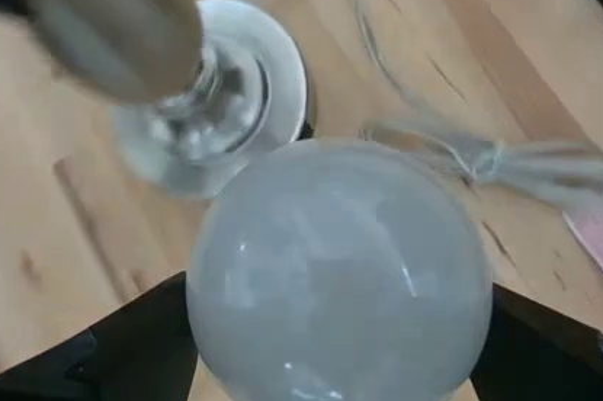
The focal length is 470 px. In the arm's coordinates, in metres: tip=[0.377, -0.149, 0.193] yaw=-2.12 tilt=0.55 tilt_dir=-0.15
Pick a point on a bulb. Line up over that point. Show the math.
Bulb: pixel (339, 298)
Going straight down, the gripper lands at: (331, 287)
Error right in the picture ≈ 0.006 m
Error up in the picture ≈ -0.001 m
Picture right, in the arm's axes = (cos(yaw), sin(yaw)) = (cos(-2.12), sin(-2.12)) = (-0.522, -0.853)
Picture up, in the arm's axes = (-sin(yaw), cos(yaw)) = (0.853, -0.522)
Move = error right × picture right + error up × picture up = 0.006 × (-0.522, -0.853) + (-0.001) × (0.853, -0.522) = (-0.004, -0.005) m
New position = tip + move = (0.377, -0.149) + (-0.004, -0.005) = (0.373, -0.154) m
Distance to move = √((-0.004)² + (-0.005)²) = 0.006 m
Lined up before the move (within 0.02 m)? 0.006 < 0.02, so yes
